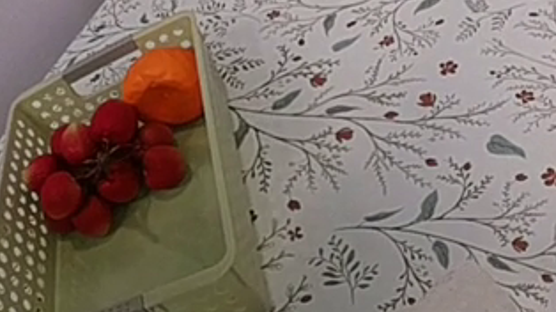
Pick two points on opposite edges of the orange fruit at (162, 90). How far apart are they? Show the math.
True span: about 6.8 cm
Edge pixels: (162, 48), (162, 123)
Span in pixels = 123 - 48 = 75 px
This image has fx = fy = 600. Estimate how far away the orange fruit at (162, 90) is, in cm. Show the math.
Distance from the camera = focal length * true span / span in pixels = 600 * 6.8 / 75 = 54.4 cm
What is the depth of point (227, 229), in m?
0.37
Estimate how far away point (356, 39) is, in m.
0.54
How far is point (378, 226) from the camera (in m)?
0.43
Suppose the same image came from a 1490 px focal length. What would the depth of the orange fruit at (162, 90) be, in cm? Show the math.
Distance from the camera = focal length * true span / span in pixels = 1490 * 6.8 / 75 = 135.1 cm
